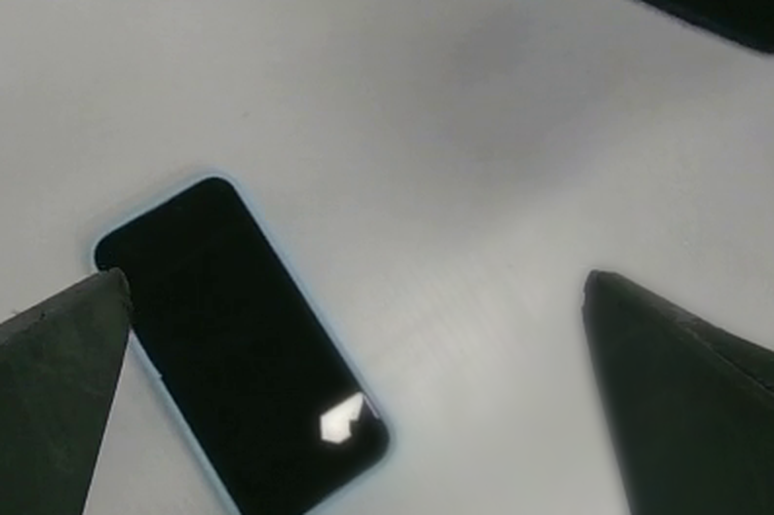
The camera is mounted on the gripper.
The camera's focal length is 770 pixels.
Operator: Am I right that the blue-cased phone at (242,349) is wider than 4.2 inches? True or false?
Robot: false
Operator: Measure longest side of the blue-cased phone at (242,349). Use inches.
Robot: 5.7 inches
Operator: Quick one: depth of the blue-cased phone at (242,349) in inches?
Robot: 12.9 inches
